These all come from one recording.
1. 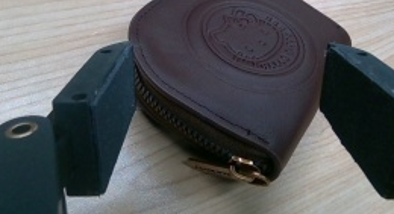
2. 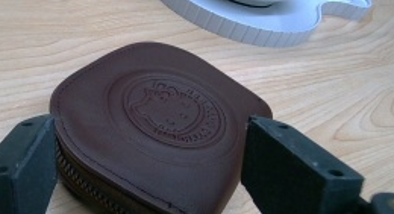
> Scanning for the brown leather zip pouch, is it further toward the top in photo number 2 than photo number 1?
no
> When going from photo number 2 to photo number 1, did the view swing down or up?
down
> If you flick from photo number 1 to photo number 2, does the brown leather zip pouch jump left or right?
left
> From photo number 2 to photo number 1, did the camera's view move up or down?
down
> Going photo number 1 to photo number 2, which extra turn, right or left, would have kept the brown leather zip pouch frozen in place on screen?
left
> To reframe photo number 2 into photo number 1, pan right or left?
left
